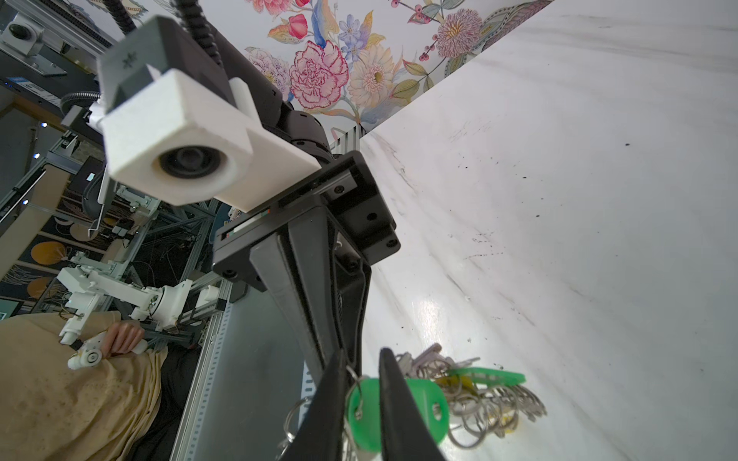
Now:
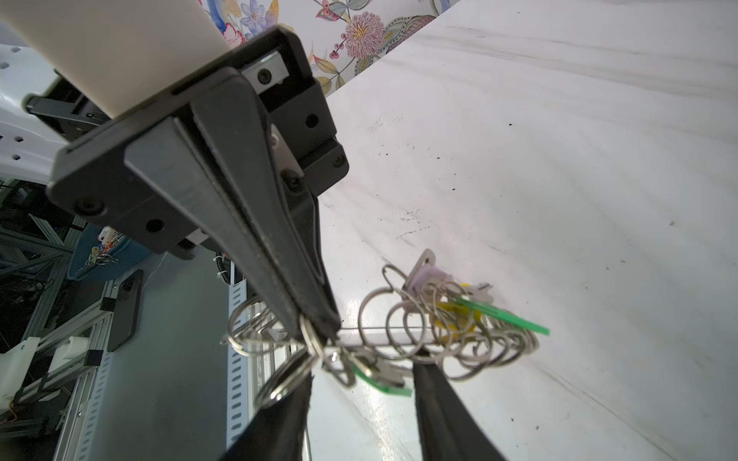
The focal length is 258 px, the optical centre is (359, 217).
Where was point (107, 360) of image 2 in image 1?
[229, 308]
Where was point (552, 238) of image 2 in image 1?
[661, 297]
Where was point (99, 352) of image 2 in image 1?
[224, 301]
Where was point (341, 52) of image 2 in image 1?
[432, 53]
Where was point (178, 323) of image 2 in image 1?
hidden
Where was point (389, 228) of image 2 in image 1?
[458, 246]
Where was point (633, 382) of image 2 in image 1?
out of view
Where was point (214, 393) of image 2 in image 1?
[295, 357]
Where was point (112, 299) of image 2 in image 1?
hidden
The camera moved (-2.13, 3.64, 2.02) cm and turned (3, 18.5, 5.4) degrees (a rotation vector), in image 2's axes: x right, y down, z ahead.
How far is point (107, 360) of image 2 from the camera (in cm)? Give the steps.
In image 1: (229, 308)
Lens distortion: small, but non-square pixels can throw off triangulation
Depth ≈ 53.9 cm
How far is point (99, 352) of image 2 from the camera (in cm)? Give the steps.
In image 1: (224, 301)
Lens distortion: small, but non-square pixels can throw off triangulation
Depth ≈ 55.3 cm
